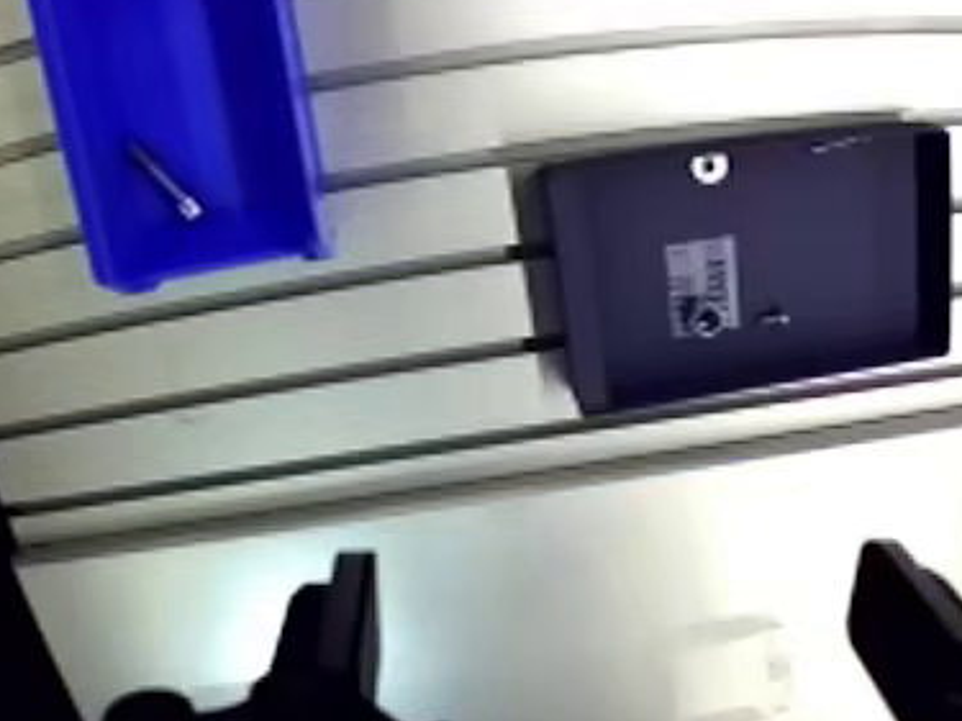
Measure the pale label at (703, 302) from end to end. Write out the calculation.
Actual span ≈ 5.0 cm
Endpoints: (698, 239), (707, 336)
Span in the image = √((707 - 698)² + (336 - 239)²) = 97 px
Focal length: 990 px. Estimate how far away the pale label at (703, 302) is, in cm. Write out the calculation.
Depth = focal length × actual span / span in the image = 990 × 5.0 / 97 = 51.0 cm
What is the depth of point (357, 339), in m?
0.50
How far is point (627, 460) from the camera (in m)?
0.54
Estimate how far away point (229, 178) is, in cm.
45.4
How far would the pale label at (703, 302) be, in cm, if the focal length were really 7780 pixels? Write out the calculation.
Depth = focal length × actual span / span in the image = 7780 × 5.0 / 97 = 401.0 cm
